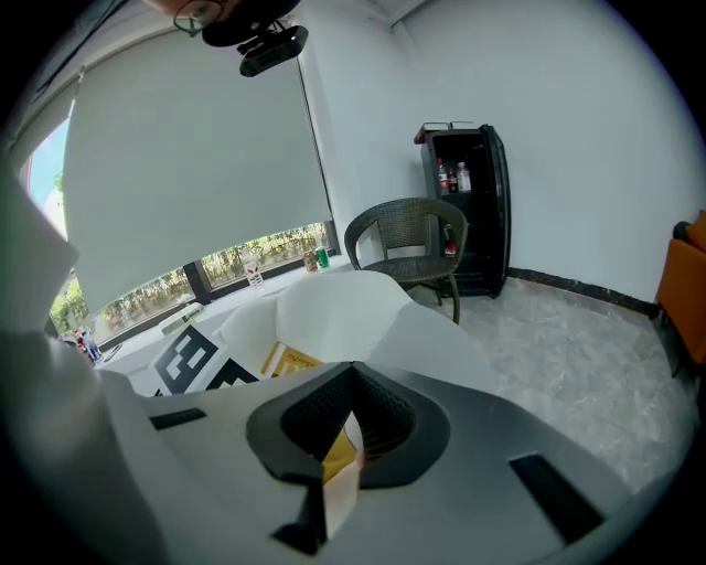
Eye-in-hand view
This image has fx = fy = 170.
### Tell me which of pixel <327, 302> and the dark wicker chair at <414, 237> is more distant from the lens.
The dark wicker chair at <414, 237>.

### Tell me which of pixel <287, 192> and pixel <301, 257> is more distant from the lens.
Pixel <301, 257>.

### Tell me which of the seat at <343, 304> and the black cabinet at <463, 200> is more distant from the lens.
The black cabinet.

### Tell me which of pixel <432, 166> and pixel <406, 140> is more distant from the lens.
Pixel <406, 140>.

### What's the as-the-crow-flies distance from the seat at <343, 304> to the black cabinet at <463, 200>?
About 1007 mm.

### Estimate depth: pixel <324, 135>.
About 806 mm.

